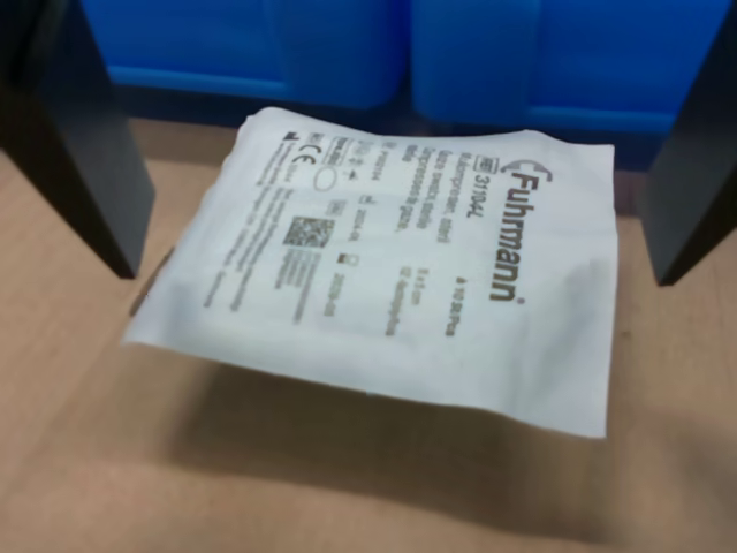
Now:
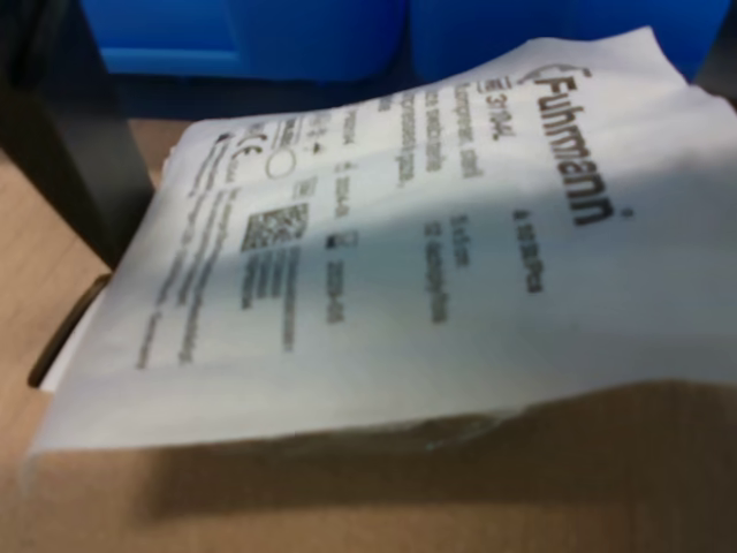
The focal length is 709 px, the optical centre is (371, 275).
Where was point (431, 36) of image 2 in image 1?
[424, 89]
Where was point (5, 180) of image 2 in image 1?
hidden
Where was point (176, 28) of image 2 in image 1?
[233, 69]
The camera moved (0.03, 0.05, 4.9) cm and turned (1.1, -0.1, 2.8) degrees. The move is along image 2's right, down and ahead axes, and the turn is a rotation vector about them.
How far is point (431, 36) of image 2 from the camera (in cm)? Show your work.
Match in image 1: (424, 89)
Lens distortion: small
Without the rotation = (424, 89) rotated by (-1.1, 0.1, -2.8) degrees = (416, 101)
Shift in y = 101 - 36 = 65 px
Pixels from centre = 101 - 275 = -174 px
Depth = (focal length * move down - pixels from centre * move ahead) / shift = (709 * 0.05 - (-174) * 4.9) / 65 = (35.45 - (-852.6)) / 65 = 888.05 / 65 = 13.7 cm
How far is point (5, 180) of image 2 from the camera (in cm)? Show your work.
Match in image 1: hidden, so can't triangulate
Estimated depth ~ 16.1 cm
